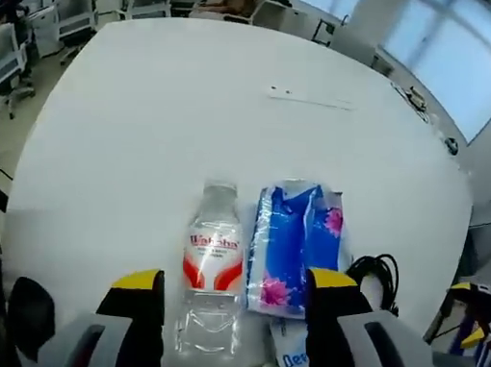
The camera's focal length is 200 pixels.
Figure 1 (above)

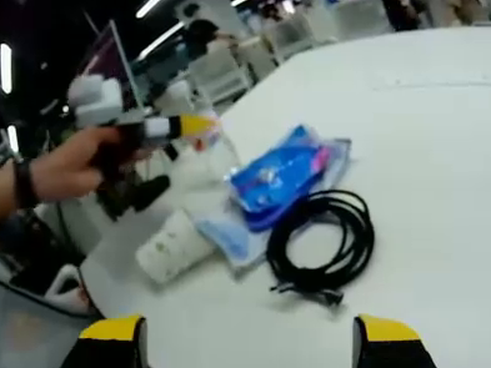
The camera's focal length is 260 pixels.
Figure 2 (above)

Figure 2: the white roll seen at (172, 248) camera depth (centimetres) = 27.5
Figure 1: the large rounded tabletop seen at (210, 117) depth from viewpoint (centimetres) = 29.1
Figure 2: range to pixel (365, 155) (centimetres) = 31.9
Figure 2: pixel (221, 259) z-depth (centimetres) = 29.3
